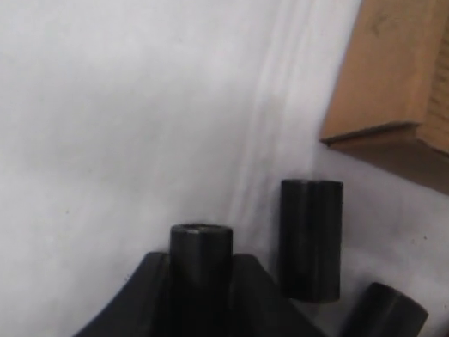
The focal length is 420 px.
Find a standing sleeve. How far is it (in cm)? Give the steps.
Position in the image: (311, 239)
Edge pixels: (308, 302), (312, 180)
Size in the image = √((312 - 308)² + (302 - 180)²) = 122 px
Physical size ≈ 3.3 cm
Depth = focal length × physical size / size in the image = 420 × 3.3 / 122 = 11.4 cm
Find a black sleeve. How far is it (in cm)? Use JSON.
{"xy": [201, 284], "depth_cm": 10.9}
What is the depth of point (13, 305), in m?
0.115
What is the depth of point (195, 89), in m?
0.127
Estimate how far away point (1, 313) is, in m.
0.115
